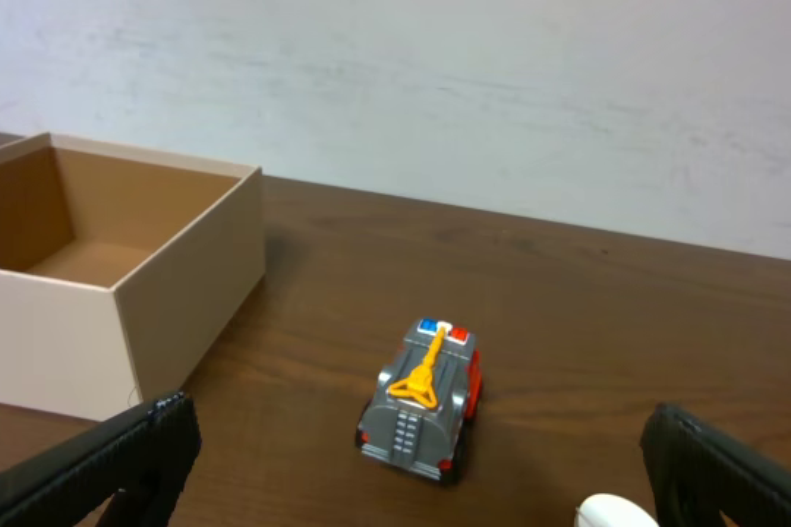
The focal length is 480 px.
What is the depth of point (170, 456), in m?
0.09
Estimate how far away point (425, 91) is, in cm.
54.2
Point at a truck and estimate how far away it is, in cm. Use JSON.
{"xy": [422, 409], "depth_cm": 23.8}
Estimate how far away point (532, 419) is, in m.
0.32
